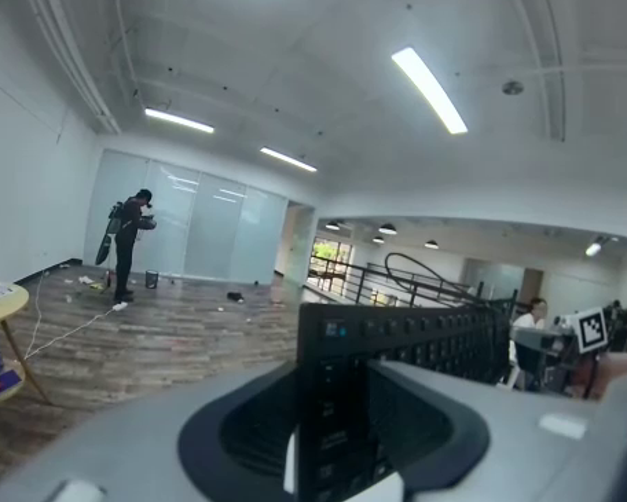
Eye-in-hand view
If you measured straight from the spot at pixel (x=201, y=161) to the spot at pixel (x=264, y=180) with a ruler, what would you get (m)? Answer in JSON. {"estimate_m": 1.51}
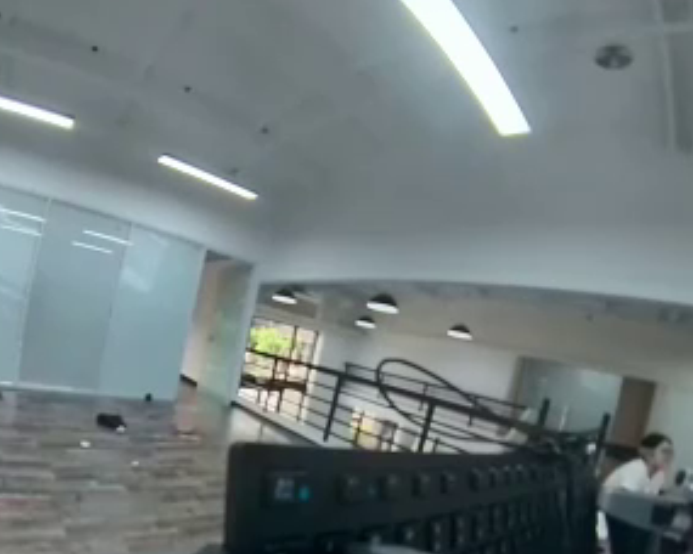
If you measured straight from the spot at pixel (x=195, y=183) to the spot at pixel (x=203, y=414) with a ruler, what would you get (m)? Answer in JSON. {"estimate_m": 3.25}
